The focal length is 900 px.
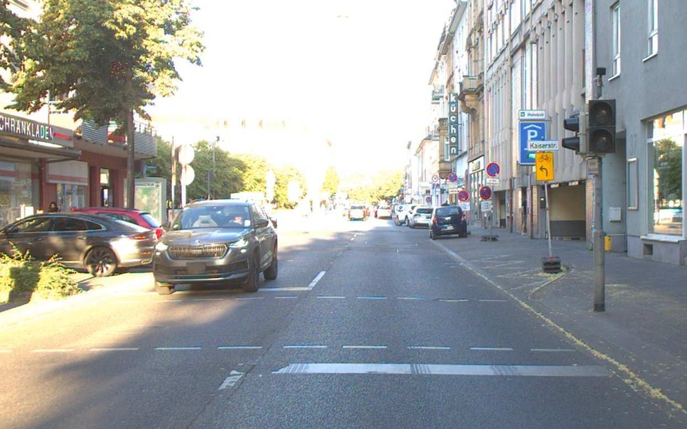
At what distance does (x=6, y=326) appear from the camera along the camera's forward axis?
12.5 metres

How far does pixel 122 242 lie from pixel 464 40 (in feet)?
168

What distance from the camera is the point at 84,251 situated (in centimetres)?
2128

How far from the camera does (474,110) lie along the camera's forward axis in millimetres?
61985

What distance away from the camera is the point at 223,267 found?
54.0 feet

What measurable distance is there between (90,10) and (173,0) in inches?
97.4

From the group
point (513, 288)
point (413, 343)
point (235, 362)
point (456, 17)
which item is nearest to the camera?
point (235, 362)

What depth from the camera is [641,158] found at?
855 inches

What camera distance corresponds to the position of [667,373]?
26.3ft

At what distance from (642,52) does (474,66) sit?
41.2m

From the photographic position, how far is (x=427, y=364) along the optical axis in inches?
344

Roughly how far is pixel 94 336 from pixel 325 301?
14.3 ft

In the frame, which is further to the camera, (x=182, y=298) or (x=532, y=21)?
(x=532, y=21)

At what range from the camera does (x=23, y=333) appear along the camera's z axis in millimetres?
11841

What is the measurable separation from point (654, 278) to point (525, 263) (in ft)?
23.4

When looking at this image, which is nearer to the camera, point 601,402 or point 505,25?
point 601,402

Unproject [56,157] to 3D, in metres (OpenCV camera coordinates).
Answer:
(-10.16, -1.94, 32.79)

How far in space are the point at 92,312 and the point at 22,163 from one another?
67.9ft

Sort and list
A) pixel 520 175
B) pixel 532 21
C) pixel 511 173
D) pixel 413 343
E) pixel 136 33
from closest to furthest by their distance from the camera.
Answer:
pixel 413 343 → pixel 136 33 → pixel 532 21 → pixel 520 175 → pixel 511 173

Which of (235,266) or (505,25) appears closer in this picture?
(235,266)

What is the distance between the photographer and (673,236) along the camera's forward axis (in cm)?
1978

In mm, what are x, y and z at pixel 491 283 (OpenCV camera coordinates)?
(3101, 1371, 18596)

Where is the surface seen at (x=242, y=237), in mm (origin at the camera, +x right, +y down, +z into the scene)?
(-1847, 409, 16636)
